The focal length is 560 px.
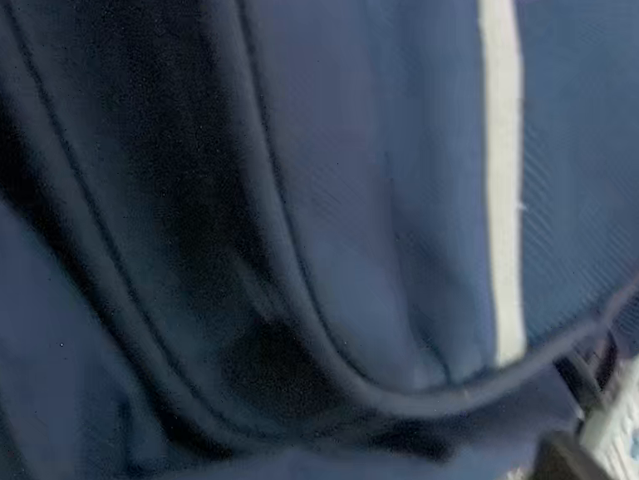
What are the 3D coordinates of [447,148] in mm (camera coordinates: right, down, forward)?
(23, -16, 100)

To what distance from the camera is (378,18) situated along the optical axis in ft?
0.287

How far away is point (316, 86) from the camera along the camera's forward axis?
7.7 cm

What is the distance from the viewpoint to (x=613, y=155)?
0.514ft

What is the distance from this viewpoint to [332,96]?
7.9cm

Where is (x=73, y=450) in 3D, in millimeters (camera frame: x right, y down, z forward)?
(-28, 22, 69)

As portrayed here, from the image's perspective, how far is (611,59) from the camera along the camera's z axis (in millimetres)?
148

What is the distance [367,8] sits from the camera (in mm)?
85

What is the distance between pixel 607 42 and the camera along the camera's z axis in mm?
146

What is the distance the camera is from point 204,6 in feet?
0.215

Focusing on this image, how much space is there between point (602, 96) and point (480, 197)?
0.068m

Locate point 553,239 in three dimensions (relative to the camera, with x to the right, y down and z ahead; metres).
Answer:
(0.058, -0.001, 0.139)

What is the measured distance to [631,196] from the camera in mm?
165
